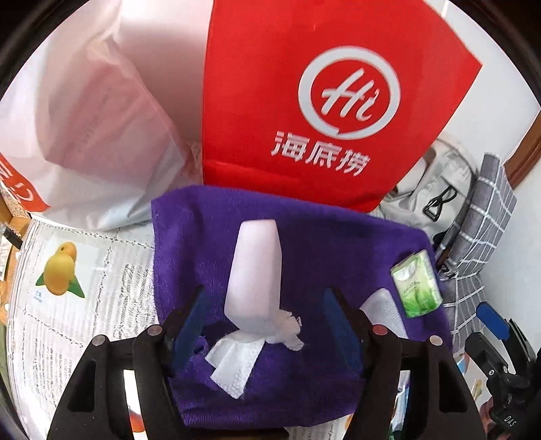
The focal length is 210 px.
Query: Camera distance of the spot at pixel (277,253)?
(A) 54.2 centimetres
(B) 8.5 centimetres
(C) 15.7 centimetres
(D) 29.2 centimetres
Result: C
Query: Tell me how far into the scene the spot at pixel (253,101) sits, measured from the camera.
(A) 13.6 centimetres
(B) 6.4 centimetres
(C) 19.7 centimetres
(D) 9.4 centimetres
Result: A
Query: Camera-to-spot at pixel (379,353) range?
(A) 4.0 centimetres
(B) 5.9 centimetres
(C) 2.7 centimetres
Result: B
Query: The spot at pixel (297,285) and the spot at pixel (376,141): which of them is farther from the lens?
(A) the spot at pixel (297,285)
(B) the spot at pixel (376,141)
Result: A
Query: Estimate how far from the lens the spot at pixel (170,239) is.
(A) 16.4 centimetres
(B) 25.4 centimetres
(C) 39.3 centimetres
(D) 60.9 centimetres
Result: A
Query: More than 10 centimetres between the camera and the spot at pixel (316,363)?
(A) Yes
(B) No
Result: A
